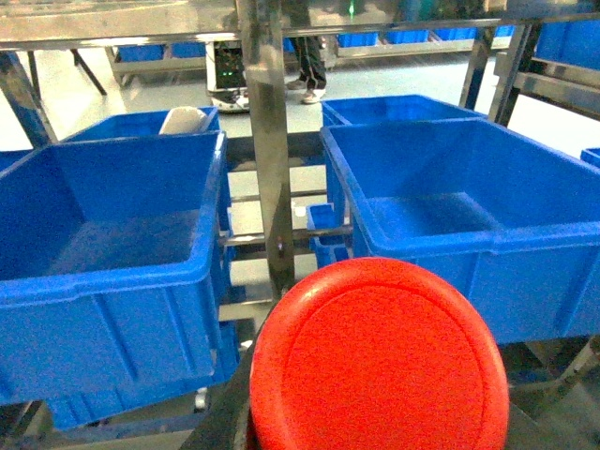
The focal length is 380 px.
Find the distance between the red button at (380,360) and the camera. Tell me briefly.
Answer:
I'd say 2.5 inches.
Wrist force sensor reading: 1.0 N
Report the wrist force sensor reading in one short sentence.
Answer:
The wrist force sensor reads 1.0 N.
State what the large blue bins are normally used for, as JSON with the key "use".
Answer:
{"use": "storing and sorting items"}
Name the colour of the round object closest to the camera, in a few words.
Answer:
Bright red
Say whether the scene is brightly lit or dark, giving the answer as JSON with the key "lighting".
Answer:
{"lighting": "brightly lit"}
